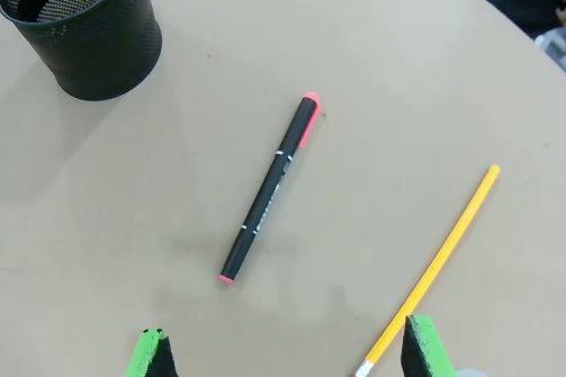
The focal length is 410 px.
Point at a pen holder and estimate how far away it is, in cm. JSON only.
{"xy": [83, 21], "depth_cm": 15.8}
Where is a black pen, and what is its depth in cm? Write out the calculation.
Location: (270, 190)
Edge pixels: (223, 281), (315, 96)
Size in the image = sqrt((315 - 223)^2 + (281 - 96)^2) = 207 px
Physical size ≈ 13.1 cm
Distance = focal length * physical size / size in the image = 410 * 13.1 / 207 = 25.9 cm
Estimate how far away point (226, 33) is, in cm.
25.8
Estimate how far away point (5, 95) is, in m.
0.232
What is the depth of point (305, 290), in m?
0.250
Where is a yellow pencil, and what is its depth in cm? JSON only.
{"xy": [432, 269], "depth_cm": 25.9}
